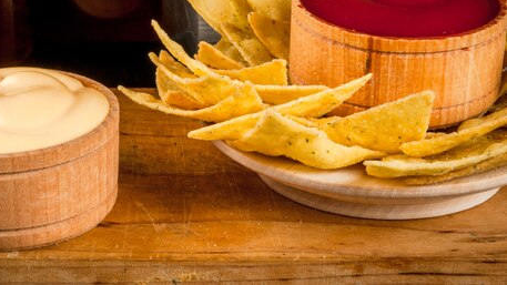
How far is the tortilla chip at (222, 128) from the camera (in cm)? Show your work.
Edge pixels: (187, 134), (265, 112)
True size ≈ 2.5 cm
Size in pixels = sqrt((265 - 187)^2 + (134 - 112)^2) = 81 px
Focal length ≈ 1810 px
Depth = focal length * true size / size in pixels = 1810 * 2.5 / 81 = 55.9 cm
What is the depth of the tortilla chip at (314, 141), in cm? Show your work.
Edge pixels: (227, 141), (382, 155)
True size ≈ 4.8 cm
Size in pixels = sqrt((382 - 227)^2 + (155 - 141)^2) = 156 px
Depth = focal length * true size / size in pixels = 1810 * 4.8 / 156 = 55.7 cm
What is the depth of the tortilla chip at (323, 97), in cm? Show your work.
Edge pixels: (273, 110), (372, 76)
True size ≈ 3.3 cm
Size in pixels = sqrt((372 - 273)^2 + (110 - 76)^2) = 105 px
Depth = focal length * true size / size in pixels = 1810 * 3.3 / 105 = 56.9 cm
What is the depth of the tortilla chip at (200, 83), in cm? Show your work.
Edge pixels: (149, 54), (235, 90)
True size ≈ 3.0 cm
Size in pixels = sqrt((235 - 149)^2 + (90 - 54)^2) = 93 px
Depth = focal length * true size / size in pixels = 1810 * 3.0 / 93 = 58.4 cm
